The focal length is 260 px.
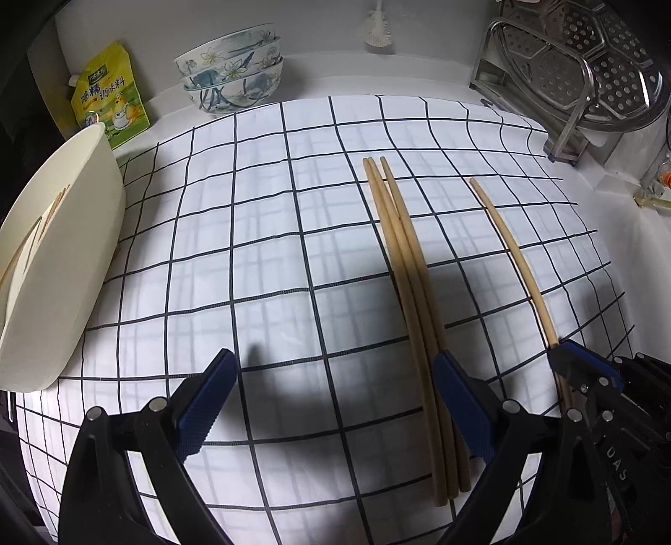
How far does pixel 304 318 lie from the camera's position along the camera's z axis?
13.5 cm

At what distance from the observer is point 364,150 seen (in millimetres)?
198

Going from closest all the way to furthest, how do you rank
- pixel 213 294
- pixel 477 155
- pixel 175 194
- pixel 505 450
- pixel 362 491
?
pixel 505 450 < pixel 362 491 < pixel 213 294 < pixel 175 194 < pixel 477 155

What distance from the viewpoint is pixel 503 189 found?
0.183m

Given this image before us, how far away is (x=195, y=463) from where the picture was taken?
97 mm

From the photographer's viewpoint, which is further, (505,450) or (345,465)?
(345,465)

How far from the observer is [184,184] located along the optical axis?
18.3cm

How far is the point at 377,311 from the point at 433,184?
11.6 cm

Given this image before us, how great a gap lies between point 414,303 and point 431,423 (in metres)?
0.065

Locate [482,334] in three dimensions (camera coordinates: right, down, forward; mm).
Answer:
(86, 31, 130)

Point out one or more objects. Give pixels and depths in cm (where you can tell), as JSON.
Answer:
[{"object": "cream holder", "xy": [58, 260]}, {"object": "checked cloth", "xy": [260, 234], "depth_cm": 15.9}, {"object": "yellow seasoning pouch", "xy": [111, 97]}]

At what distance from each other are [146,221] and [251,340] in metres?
0.143

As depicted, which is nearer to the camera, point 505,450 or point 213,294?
point 505,450

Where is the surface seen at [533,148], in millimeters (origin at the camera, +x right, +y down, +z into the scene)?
(245, -164, 215)

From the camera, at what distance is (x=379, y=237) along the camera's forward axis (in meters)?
0.158

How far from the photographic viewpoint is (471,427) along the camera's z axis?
2.69 inches

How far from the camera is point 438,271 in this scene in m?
0.148

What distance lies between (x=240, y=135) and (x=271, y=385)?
21.1cm
